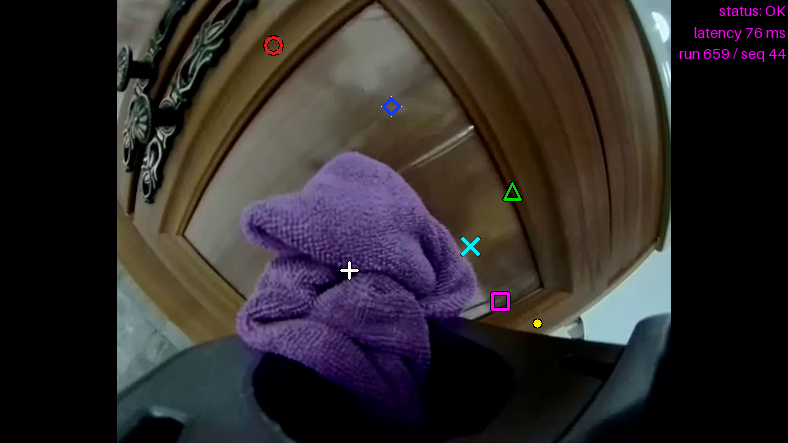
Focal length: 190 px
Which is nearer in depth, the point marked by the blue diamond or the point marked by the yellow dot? The point marked by the blue diamond is nearer.
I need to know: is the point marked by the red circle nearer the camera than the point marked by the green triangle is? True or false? True
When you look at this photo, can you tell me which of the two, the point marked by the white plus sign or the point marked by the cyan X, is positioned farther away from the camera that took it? The point marked by the cyan X is farther.
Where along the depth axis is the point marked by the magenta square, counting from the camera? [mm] The depth is 109 millimetres.
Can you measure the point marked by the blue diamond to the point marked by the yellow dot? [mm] Roughly 165 millimetres in a straight line.
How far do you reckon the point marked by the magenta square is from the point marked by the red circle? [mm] Somewhere around 171 millimetres.
